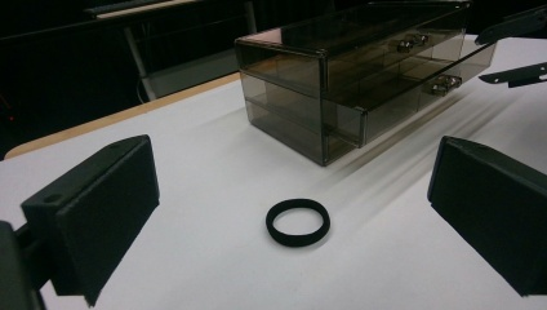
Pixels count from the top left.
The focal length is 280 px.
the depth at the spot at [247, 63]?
29.7 centimeters
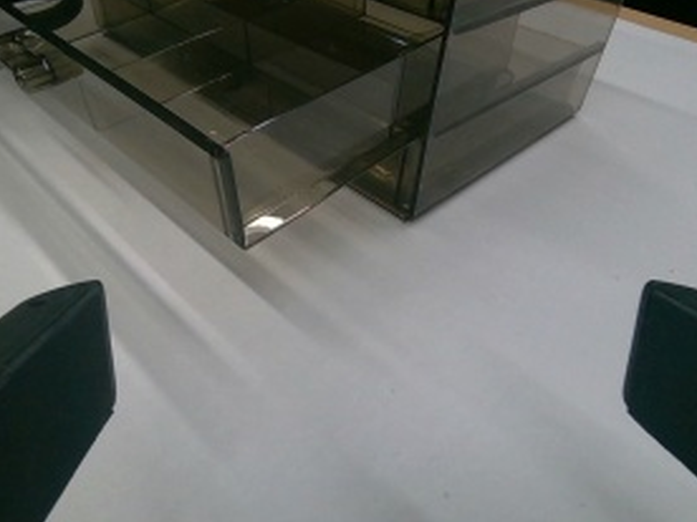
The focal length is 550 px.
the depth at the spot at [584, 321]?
17.6 centimeters
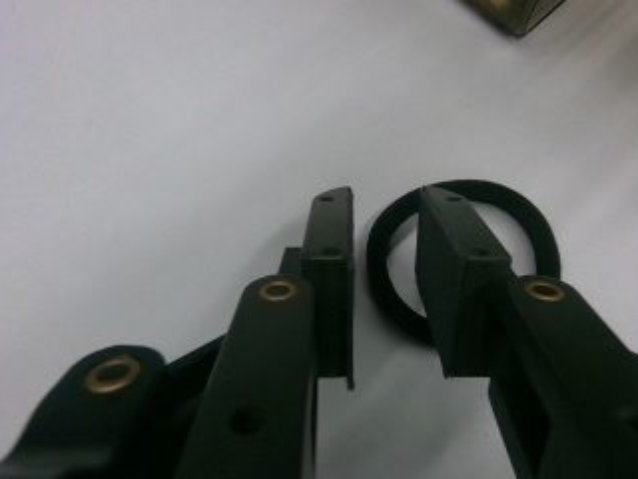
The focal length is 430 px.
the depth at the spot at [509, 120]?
11.8 centimeters
